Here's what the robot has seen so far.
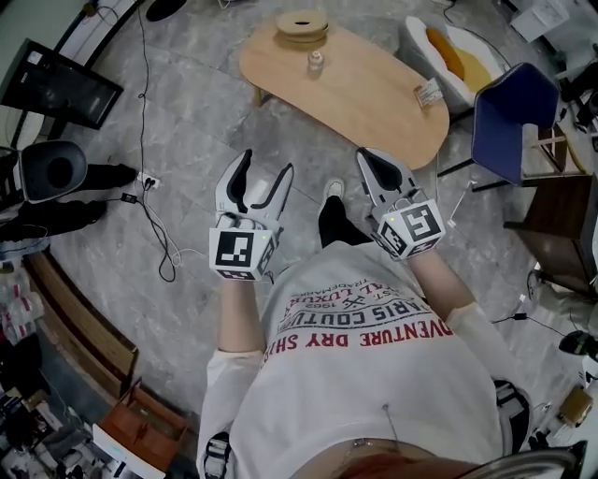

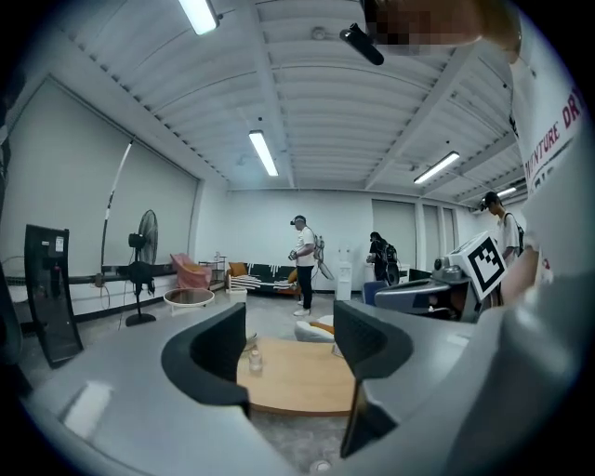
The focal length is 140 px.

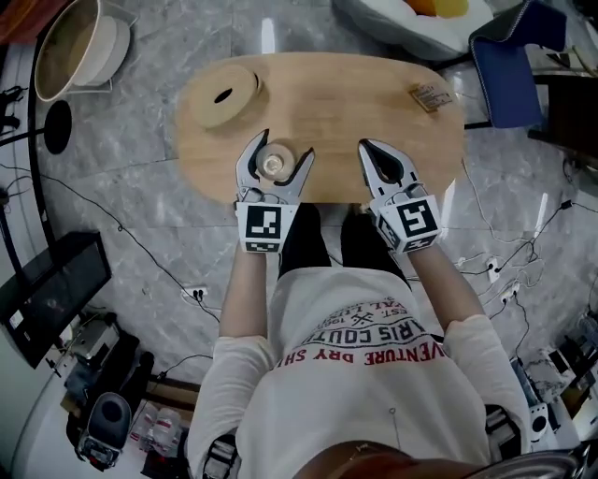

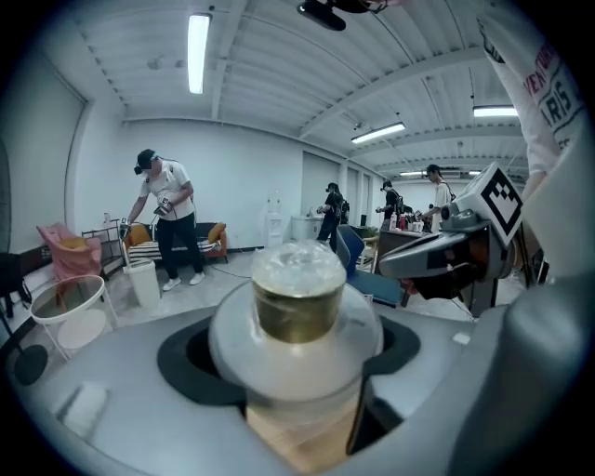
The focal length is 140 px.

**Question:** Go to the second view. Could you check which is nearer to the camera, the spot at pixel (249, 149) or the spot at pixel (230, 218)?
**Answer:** the spot at pixel (249, 149)

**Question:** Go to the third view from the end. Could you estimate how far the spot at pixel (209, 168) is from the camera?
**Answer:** That's 2.90 meters.

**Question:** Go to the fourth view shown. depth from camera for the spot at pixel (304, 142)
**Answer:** About 3.33 meters.

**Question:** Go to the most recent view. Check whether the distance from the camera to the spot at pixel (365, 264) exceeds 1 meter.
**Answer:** yes

